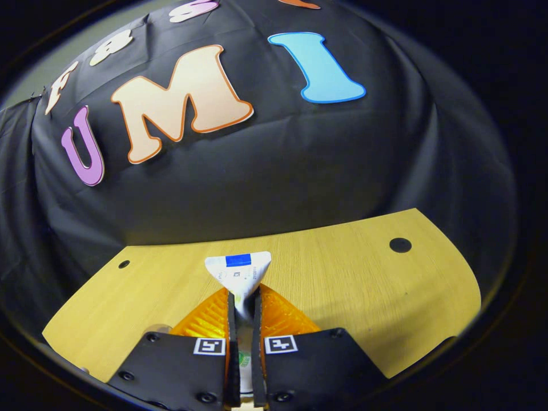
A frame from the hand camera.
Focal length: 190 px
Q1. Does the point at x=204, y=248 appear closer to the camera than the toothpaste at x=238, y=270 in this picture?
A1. No.

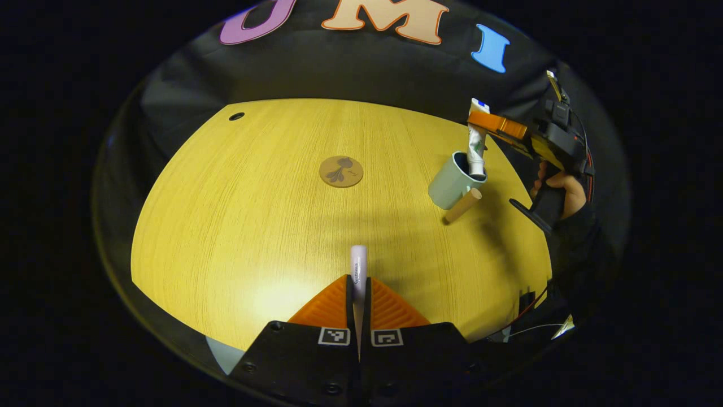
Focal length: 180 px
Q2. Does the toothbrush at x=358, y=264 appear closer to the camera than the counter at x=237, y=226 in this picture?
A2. Yes.

